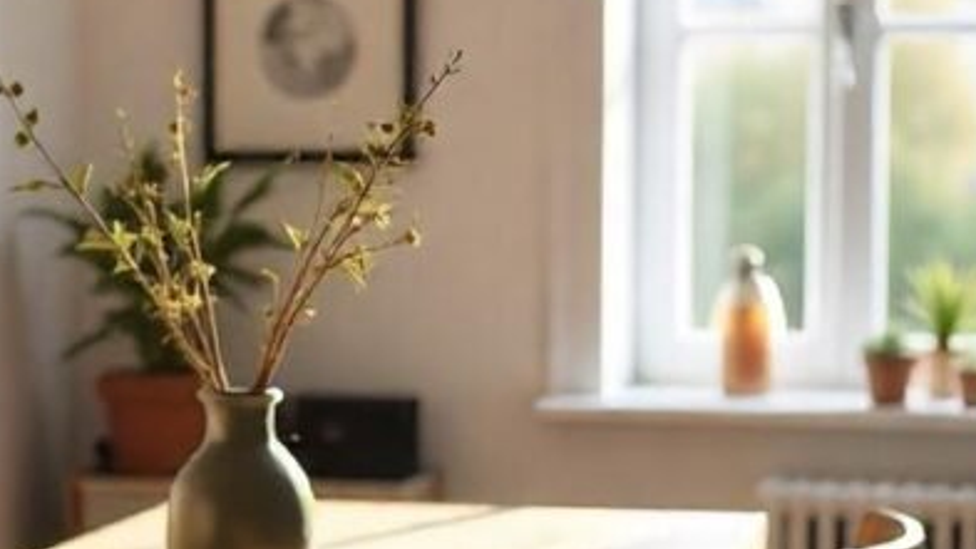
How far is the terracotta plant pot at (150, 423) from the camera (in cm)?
498.8
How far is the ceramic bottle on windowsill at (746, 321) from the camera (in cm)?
503.9
